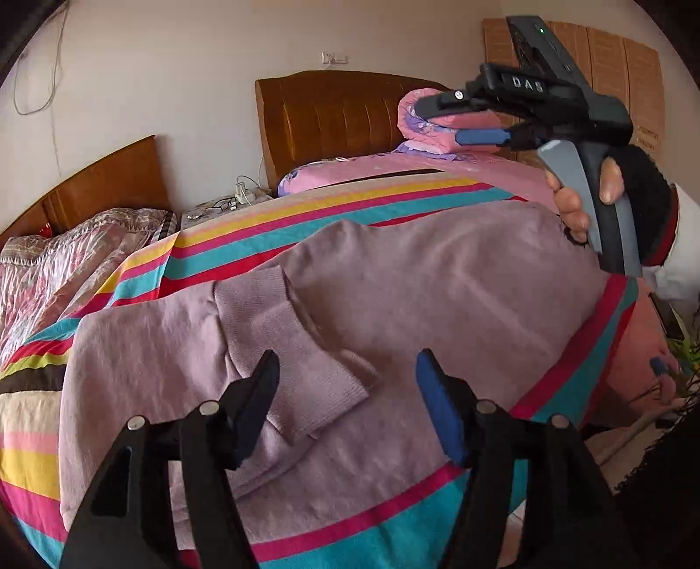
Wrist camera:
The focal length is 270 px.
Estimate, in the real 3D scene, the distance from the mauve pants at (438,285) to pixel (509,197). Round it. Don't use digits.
forty-five centimetres
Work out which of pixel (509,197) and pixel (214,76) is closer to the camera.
pixel (509,197)
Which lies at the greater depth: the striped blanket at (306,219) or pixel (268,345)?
the striped blanket at (306,219)
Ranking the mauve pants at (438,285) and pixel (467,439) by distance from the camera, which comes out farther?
the mauve pants at (438,285)
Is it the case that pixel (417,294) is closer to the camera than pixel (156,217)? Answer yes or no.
yes
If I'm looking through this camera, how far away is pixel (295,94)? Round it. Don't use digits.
one hundred twenty-four centimetres
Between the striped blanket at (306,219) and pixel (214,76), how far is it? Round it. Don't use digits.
one hundred forty-one centimetres
